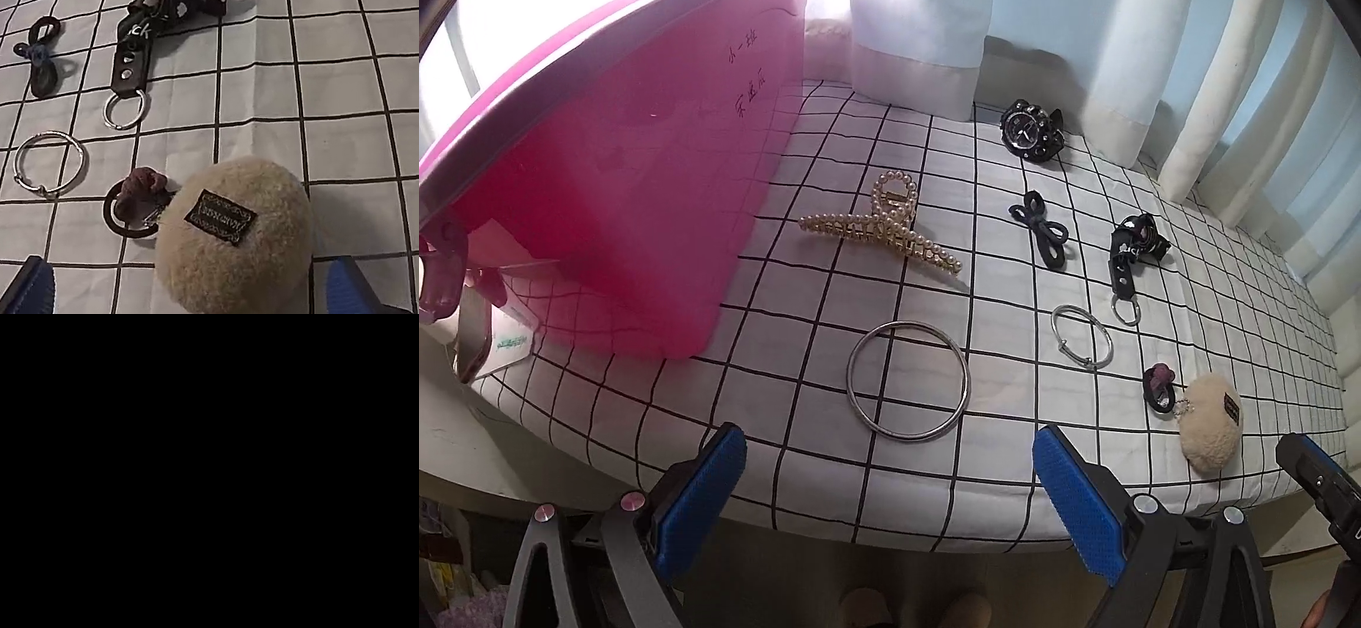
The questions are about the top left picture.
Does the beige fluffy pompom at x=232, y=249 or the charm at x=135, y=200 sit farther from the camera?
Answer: The charm is further away.
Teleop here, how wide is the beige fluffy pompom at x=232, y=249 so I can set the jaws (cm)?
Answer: Just about 6 centimetres.
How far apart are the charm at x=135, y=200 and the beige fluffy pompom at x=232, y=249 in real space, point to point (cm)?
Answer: ~8 centimetres
